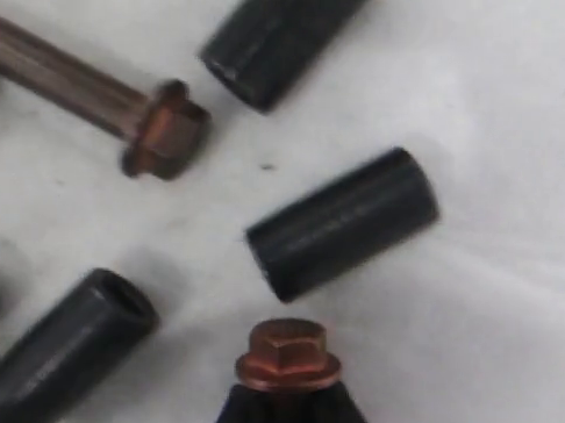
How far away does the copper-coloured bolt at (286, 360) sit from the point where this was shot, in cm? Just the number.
10.0

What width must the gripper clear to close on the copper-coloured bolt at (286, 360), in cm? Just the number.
1.7

